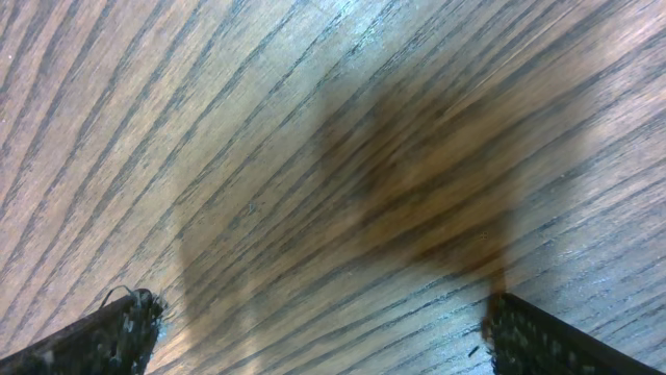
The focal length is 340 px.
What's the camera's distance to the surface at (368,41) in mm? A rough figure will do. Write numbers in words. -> Eighty-seven millimetres.
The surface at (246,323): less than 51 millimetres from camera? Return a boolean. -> False
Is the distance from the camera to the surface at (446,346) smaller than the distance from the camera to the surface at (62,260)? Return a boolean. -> True
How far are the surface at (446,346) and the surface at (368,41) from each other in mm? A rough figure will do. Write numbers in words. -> Ninety-three millimetres.
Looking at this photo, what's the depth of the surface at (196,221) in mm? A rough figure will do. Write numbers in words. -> One hundred ten millimetres.
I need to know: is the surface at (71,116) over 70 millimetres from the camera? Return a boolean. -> True
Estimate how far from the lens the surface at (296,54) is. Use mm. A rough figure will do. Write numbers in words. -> Ninety-one millimetres.
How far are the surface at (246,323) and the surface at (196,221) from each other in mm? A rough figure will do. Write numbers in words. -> Forty millimetres.
